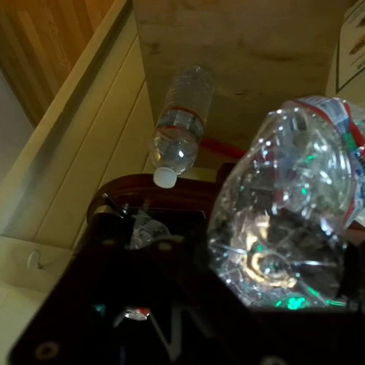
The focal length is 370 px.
- Which lies at the greater depth: the bottle near (293, 203) or pixel (52, 179)?
- Pixel (52, 179).
- Which lies at the greater depth: pixel (61, 188) or pixel (92, 76)?
- Pixel (92, 76).
- Which lies at the greater depth: pixel (58, 225) or pixel (82, 37)?
- Pixel (82, 37).
- Which lies at the greater depth: pixel (152, 23) or pixel (15, 262)?
- Pixel (15, 262).
- Tell me how far it is between pixel (82, 37) and the bottle near (293, 203). Roughly is fine.
- Approx. 1.70m.
- How distant is pixel (92, 76) from pixel (152, 23)? Roughly is fine.
- Approx. 0.57m.
